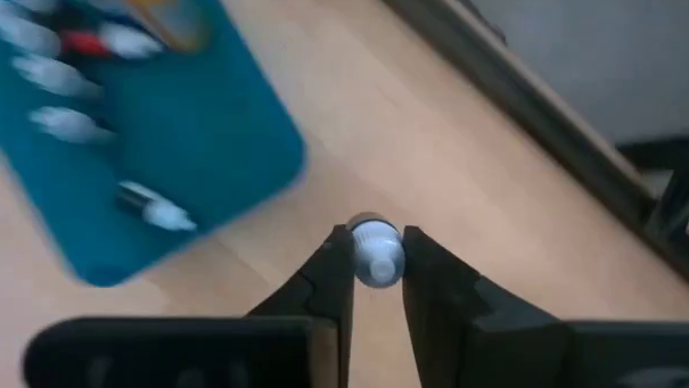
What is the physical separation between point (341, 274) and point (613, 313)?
28.0 centimetres

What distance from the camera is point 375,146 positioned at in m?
0.248

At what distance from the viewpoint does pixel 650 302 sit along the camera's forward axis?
26.6 centimetres

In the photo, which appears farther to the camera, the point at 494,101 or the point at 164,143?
the point at 494,101

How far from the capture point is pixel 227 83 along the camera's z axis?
23.7 cm

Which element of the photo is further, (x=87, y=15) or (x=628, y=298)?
(x=628, y=298)

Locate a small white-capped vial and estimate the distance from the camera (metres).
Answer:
(375,253), 0.091 metres

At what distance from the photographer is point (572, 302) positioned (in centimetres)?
26.1

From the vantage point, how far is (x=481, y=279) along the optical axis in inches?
2.87

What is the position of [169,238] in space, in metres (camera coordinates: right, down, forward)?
(-0.112, 0.028, 0.234)

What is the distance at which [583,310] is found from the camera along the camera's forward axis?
262 millimetres

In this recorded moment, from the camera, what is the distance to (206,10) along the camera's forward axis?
0.236m

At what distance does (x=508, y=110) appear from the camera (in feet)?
0.837

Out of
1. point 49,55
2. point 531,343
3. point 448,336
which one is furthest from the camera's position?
point 49,55

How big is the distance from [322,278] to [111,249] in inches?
8.46

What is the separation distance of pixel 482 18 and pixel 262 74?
0.504ft

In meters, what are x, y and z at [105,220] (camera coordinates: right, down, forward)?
(-0.152, 0.017, 0.230)

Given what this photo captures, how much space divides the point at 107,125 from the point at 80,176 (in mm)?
37
